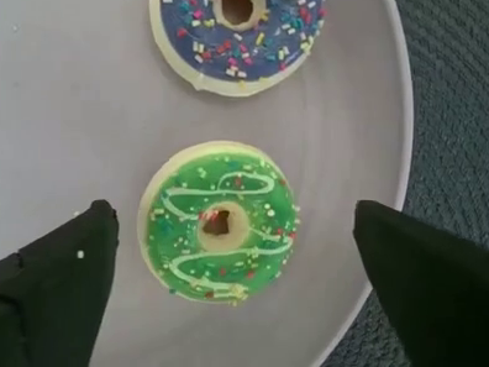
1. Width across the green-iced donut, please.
4.5 cm or so.
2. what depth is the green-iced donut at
Approximately 11.2 cm.
